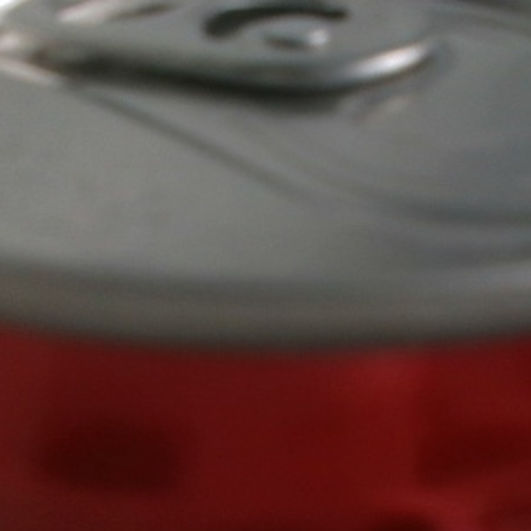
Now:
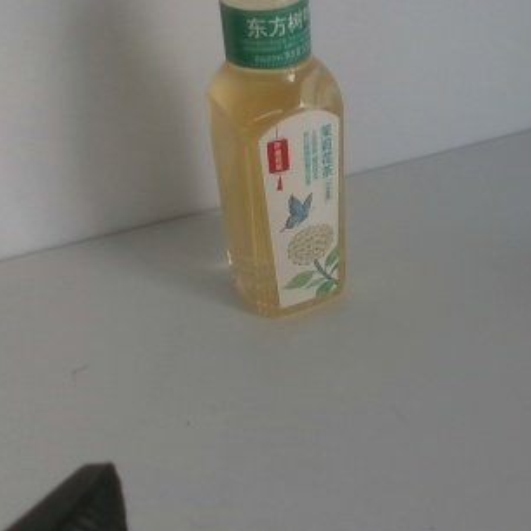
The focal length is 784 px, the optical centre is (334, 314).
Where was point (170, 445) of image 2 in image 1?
out of view
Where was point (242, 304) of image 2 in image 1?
out of view
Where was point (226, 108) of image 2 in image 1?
out of view
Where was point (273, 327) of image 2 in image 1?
out of view
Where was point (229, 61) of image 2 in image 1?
out of view
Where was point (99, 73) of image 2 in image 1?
out of view
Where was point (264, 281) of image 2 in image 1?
out of view
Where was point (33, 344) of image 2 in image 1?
out of view
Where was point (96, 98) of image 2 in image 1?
out of view
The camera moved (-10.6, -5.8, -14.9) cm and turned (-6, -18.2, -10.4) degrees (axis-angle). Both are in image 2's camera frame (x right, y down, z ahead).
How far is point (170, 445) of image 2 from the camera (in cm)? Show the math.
Same point in image 1: out of view, so can't triangulate
Estimated depth ≈ 38.9 cm
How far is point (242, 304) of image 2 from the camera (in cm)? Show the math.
Same point in image 1: out of view, so can't triangulate
Estimated depth ≈ 46.9 cm
